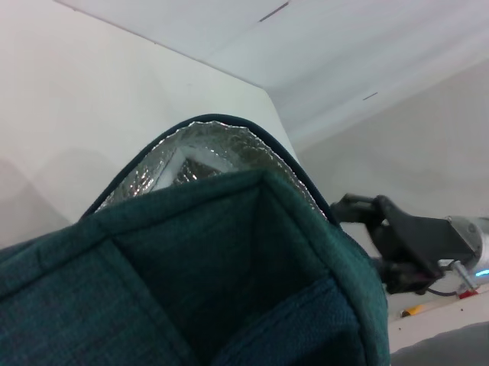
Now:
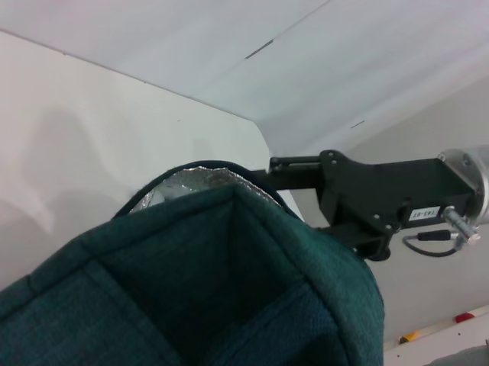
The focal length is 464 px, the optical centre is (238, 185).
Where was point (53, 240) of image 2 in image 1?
[56, 204]
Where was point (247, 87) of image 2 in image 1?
[260, 52]
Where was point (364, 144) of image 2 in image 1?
[376, 116]
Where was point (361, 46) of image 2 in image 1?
[381, 12]
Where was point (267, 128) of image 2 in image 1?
[279, 96]
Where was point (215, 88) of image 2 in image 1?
[226, 51]
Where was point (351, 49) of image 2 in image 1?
[370, 15]
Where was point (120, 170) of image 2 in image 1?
[126, 134]
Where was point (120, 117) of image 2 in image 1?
[127, 79]
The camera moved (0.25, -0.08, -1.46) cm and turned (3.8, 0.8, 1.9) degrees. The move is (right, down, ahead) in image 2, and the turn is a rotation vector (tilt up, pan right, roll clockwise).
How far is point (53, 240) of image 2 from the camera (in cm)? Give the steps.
Same point in image 1: (56, 204)
Lens distortion: small
Corrected for the turn = (56, 204) rotated by (-3.8, -0.8, -1.9) degrees = (49, 241)
Disparity in x = 49 - 53 = -4 px, too small to triangulate
Depth by eye ≈ 34.9 cm
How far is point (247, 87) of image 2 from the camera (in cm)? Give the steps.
Same point in image 1: (260, 52)
Lens distortion: small
Corrected for the turn = (260, 52) rotated by (-3.8, -0.8, -1.9) degrees = (249, 84)
Disparity in y = 84 - 87 = -3 px, too small to triangulate
Depth by eye ≈ 74.1 cm
